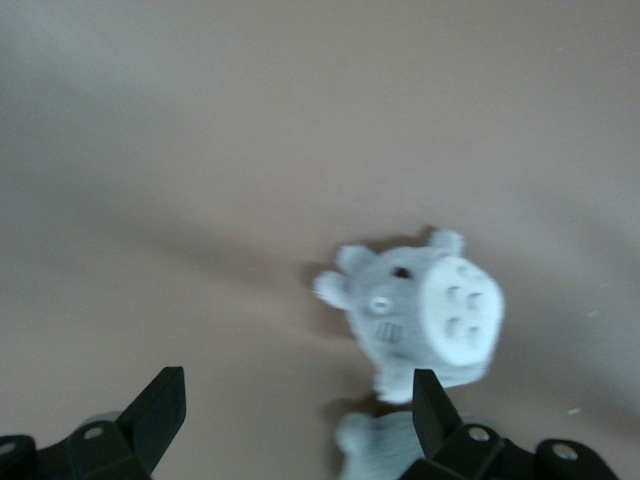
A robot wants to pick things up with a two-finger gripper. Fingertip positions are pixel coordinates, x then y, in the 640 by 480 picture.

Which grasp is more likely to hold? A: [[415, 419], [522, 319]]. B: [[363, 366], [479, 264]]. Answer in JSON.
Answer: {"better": "B", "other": "slips"}

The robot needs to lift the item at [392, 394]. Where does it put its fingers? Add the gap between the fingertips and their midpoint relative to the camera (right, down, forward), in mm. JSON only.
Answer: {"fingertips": [[363, 364], [483, 268]], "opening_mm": 90, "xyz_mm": [59, 42, 226]}

